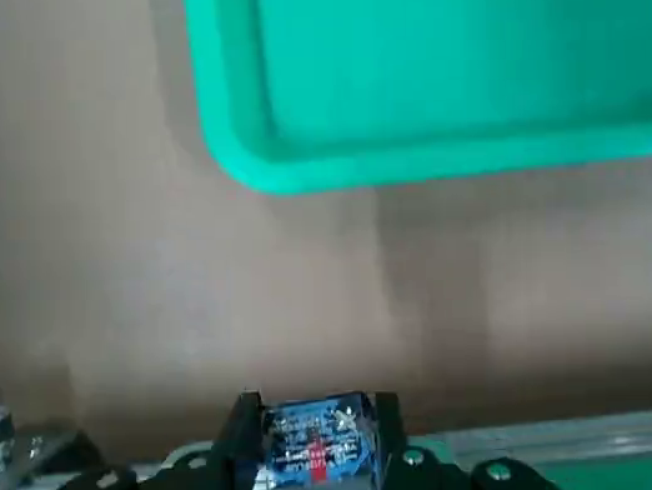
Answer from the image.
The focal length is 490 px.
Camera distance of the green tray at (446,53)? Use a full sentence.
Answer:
The range from the camera to the green tray at (446,53) is 24 centimetres.
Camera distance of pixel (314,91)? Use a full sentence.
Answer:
The range from the camera to pixel (314,91) is 25 centimetres.
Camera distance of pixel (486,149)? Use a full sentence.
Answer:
The range from the camera to pixel (486,149) is 21 centimetres.
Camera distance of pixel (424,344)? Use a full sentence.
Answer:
The range from the camera to pixel (424,344) is 26 centimetres.
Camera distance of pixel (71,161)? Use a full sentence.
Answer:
The range from the camera to pixel (71,161) is 26 centimetres.
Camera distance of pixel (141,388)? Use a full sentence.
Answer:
The range from the camera to pixel (141,388) is 27 centimetres.
